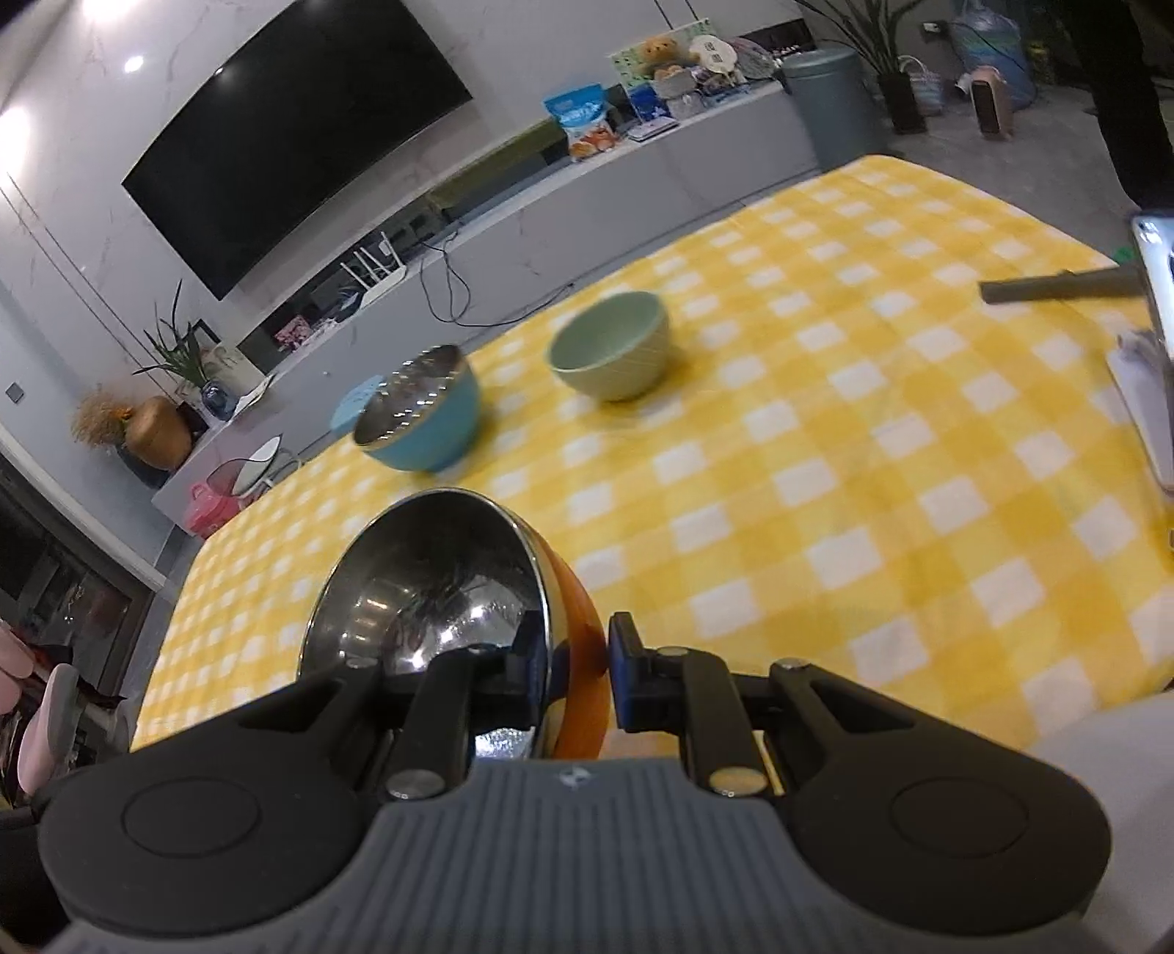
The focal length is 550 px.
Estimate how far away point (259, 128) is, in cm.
128.3
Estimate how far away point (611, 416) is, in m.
0.408
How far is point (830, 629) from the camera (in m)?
0.224
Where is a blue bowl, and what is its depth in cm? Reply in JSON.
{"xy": [417, 422], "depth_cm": 42.1}
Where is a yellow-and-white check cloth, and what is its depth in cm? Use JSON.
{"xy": [878, 475], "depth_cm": 25.9}
